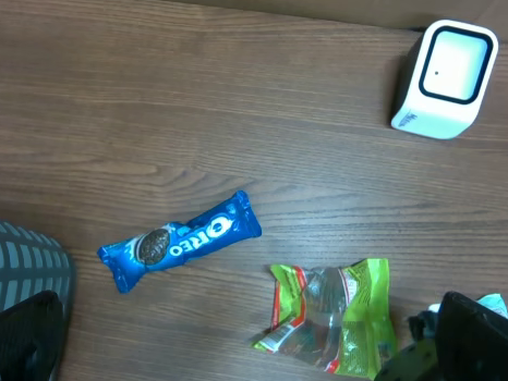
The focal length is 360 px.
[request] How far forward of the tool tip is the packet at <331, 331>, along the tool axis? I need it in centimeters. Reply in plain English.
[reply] Depth-wise, along the approach, the packet at <331, 331> lies in front of the fingers by 20.7cm.
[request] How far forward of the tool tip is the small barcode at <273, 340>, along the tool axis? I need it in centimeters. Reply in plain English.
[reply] Depth-wise, along the approach, the small barcode at <273, 340> lies in front of the fingers by 21.0cm.
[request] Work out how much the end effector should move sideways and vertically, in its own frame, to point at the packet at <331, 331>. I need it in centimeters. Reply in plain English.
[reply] The alignment correction needed for the packet at <331, 331> in the gripper's frame is 9.5cm right and 24.0cm down.
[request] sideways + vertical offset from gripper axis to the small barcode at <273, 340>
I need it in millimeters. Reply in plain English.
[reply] To line the gripper up with the small barcode at <273, 340> in its own frame, it should move 31mm right and 257mm down.
